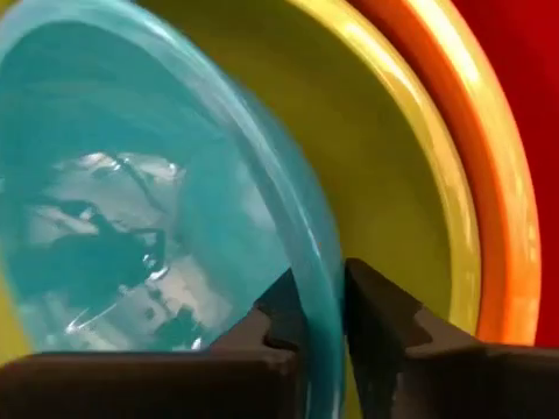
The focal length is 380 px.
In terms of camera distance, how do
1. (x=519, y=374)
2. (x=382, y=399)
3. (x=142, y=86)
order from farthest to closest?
1. (x=142, y=86)
2. (x=382, y=399)
3. (x=519, y=374)

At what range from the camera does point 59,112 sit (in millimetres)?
124

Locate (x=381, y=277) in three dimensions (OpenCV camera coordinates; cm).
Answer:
(2.4, 1.6, 8.9)

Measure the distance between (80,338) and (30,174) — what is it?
62mm

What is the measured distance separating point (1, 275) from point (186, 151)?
0.088 metres

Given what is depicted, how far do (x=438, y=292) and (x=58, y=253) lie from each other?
0.133 m

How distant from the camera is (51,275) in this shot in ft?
0.467

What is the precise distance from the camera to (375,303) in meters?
0.075

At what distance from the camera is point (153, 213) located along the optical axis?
0.138 meters

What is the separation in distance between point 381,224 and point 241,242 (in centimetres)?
4.6

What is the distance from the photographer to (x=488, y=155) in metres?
0.088

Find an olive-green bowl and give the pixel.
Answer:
[401, 175]

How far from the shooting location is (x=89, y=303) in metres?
0.142

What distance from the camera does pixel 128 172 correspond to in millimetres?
135

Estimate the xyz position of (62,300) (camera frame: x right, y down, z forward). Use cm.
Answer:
(-8.2, 3.4, 14.2)

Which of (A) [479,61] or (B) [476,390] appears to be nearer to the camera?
(B) [476,390]

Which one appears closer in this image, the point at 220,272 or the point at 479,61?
the point at 479,61

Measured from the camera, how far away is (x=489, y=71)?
8.7 centimetres
